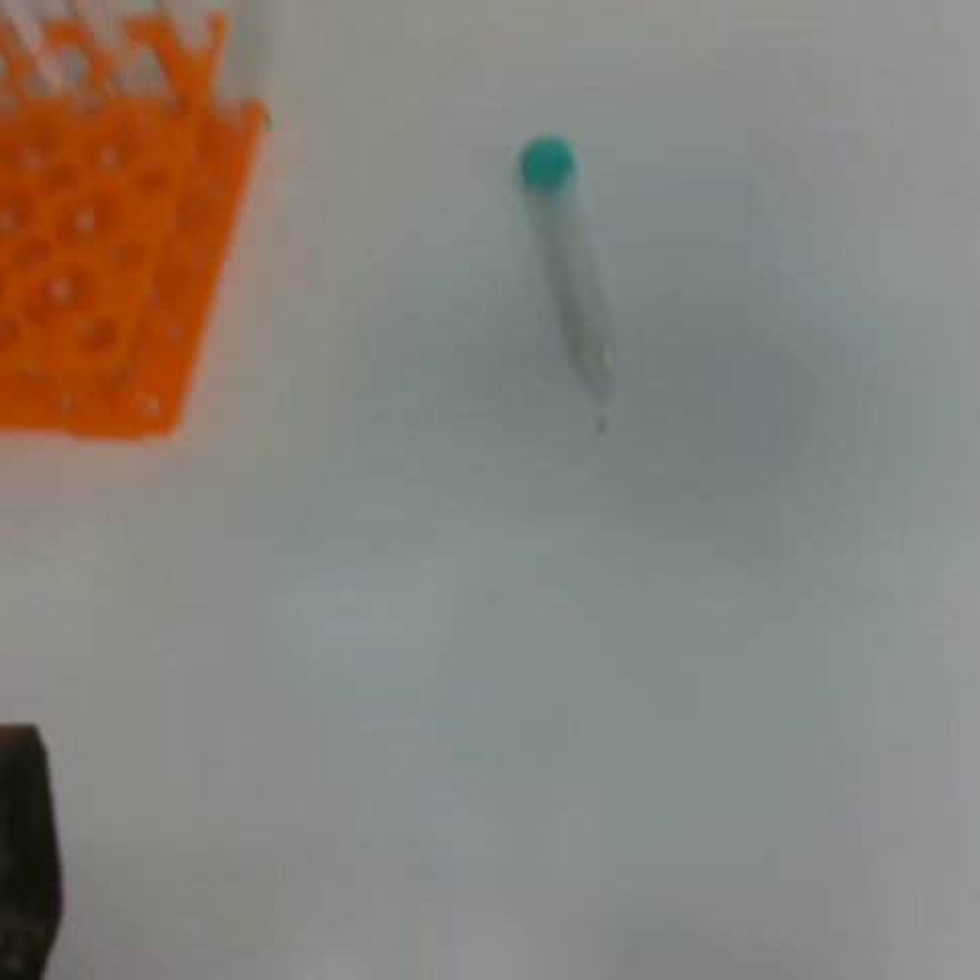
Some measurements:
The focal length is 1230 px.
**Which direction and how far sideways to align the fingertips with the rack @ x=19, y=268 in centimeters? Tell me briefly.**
My estimate is 17.0 cm to the left.

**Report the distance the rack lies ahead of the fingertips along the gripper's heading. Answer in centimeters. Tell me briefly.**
Approximately 34.6 cm.

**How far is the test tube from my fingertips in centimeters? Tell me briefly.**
Distance is 37.8 cm.

